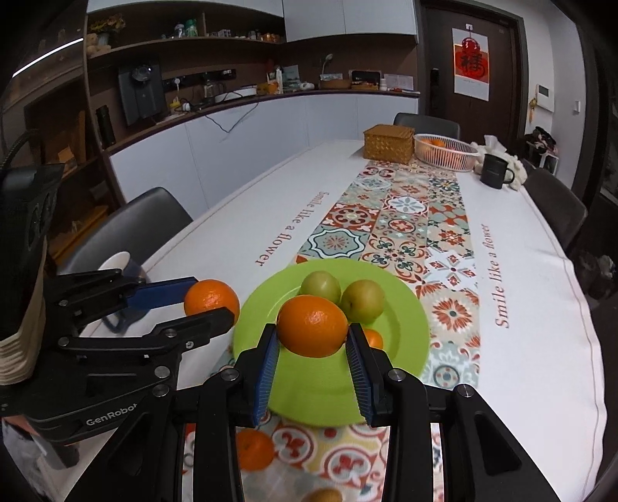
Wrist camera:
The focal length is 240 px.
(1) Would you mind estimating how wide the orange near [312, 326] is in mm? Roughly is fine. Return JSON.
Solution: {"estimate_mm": 33}
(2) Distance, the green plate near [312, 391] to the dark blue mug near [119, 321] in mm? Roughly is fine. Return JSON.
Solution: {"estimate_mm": 294}
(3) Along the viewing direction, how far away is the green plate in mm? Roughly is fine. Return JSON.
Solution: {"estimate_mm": 207}
